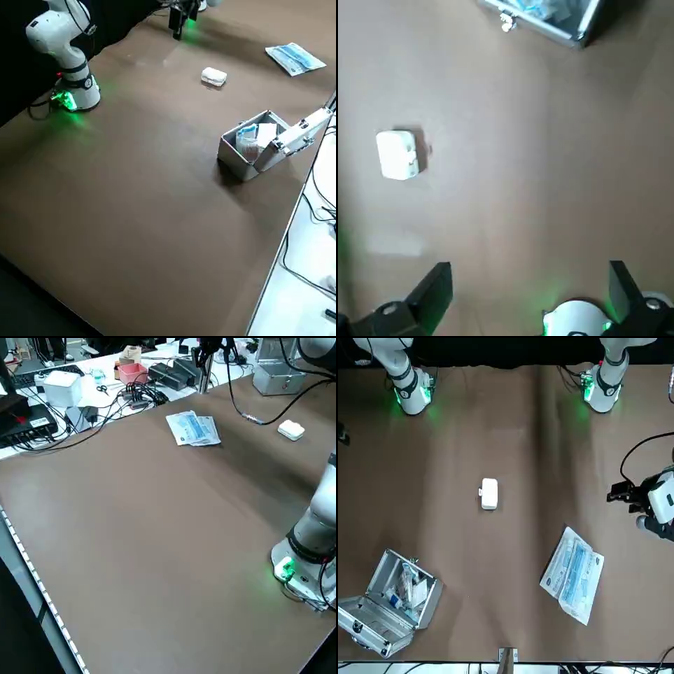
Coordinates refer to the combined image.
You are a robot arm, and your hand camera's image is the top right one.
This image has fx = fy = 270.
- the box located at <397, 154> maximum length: 5 inches.
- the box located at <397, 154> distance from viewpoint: 24 inches.
